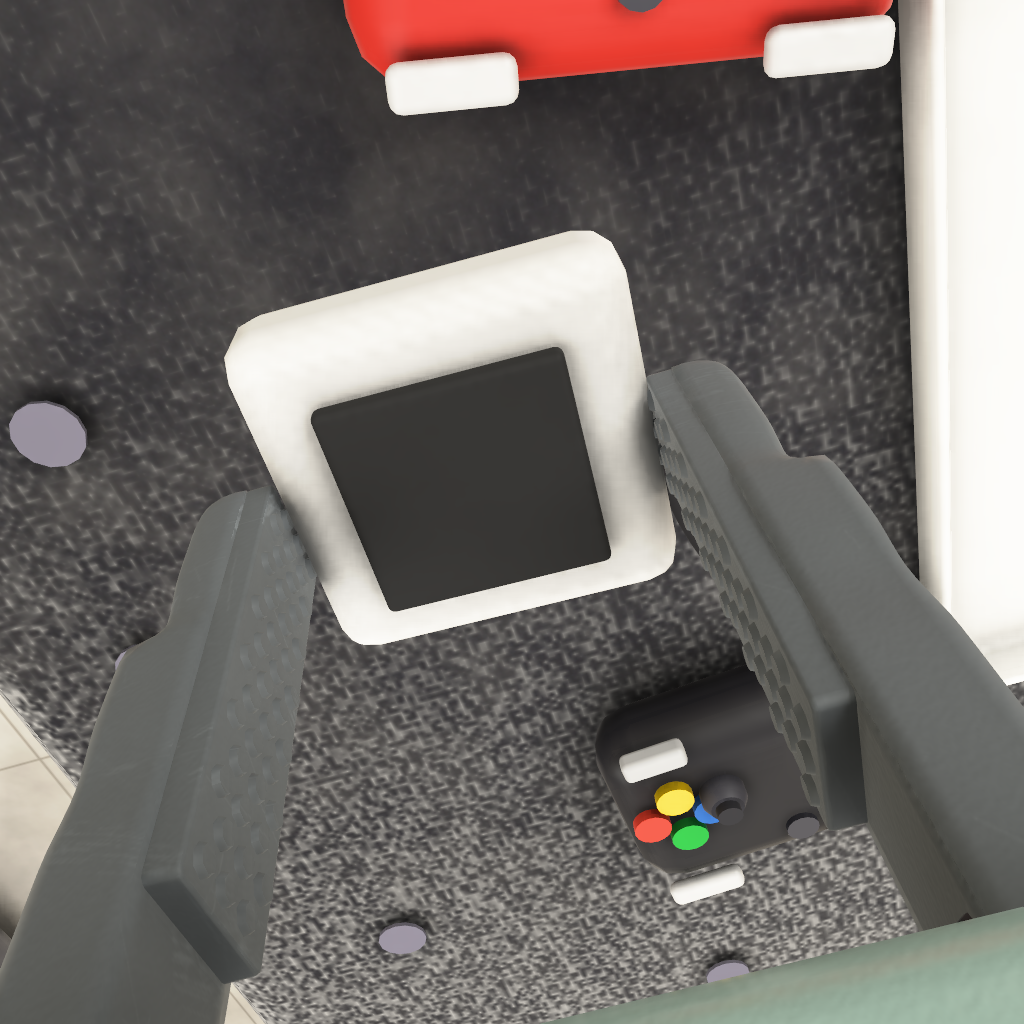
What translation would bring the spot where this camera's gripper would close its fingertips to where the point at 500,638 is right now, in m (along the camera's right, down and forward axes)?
(0.001, 0.070, 0.313)

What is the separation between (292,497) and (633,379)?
46mm

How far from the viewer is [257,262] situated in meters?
0.341

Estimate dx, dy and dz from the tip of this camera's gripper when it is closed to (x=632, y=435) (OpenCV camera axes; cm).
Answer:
(2.1, 0.0, -1.6)

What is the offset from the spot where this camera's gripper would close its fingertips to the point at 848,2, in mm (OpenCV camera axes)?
(103, -137, 136)

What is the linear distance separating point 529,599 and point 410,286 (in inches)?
1.82

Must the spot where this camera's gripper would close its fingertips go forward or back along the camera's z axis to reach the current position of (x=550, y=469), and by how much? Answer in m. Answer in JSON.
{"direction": "back", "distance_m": 0.018}

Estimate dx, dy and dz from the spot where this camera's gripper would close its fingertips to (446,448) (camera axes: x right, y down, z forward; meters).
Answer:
(-0.002, 0.002, -0.021)

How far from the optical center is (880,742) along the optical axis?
0.218 ft

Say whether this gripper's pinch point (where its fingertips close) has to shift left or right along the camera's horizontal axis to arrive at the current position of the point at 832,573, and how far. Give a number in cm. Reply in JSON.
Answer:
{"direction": "right", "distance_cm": 3.3}

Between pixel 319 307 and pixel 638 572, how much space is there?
0.181 ft

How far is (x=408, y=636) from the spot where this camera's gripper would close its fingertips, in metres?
0.029

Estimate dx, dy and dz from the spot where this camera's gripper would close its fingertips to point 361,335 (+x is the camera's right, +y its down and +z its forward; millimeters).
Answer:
(-11, -11, -26)

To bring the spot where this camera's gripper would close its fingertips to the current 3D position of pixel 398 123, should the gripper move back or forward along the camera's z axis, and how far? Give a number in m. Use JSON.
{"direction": "forward", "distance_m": 0.186}

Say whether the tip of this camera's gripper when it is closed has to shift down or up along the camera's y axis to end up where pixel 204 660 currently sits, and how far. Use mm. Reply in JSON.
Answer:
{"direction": "down", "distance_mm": 25}

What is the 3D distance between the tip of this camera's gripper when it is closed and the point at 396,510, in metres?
0.021

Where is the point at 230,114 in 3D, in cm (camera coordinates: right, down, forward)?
(-9.4, -13.3, 31.4)

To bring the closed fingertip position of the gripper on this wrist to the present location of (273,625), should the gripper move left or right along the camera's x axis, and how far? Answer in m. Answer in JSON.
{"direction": "left", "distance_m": 0.021}

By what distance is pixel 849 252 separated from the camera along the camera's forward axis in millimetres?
360

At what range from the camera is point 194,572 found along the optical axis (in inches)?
4.30
